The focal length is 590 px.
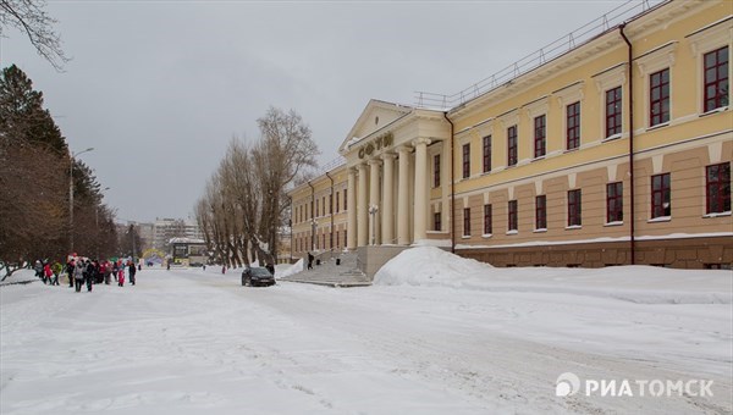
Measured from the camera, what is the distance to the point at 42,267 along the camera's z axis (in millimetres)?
43781

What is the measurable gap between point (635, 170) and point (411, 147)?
62.9 ft

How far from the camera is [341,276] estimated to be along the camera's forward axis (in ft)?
131

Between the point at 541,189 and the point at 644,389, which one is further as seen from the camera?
the point at 541,189

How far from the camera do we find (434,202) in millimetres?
41250

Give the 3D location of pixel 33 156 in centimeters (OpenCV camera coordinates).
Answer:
(-1358, -207, 2419)

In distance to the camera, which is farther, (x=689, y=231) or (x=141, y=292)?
(x=141, y=292)

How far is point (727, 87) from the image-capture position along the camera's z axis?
2069 cm

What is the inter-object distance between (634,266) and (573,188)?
239 inches

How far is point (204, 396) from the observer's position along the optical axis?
6.82 m

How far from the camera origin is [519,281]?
2603 cm

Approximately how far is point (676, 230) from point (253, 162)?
138 feet

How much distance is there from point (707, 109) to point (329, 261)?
33.2m

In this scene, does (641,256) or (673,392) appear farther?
(641,256)

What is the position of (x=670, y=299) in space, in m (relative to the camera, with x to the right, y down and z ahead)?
(9.06, 2.75, 17.70)

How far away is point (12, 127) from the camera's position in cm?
1744

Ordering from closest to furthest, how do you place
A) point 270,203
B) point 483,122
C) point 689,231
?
point 689,231 → point 483,122 → point 270,203

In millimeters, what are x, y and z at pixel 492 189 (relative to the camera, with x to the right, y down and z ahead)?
(7443, -1043, 34906)

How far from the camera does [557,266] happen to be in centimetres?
2839

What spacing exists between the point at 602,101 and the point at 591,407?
22653 millimetres

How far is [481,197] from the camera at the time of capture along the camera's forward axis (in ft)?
118

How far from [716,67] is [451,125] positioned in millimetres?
19596

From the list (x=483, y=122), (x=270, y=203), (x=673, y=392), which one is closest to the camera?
(x=673, y=392)
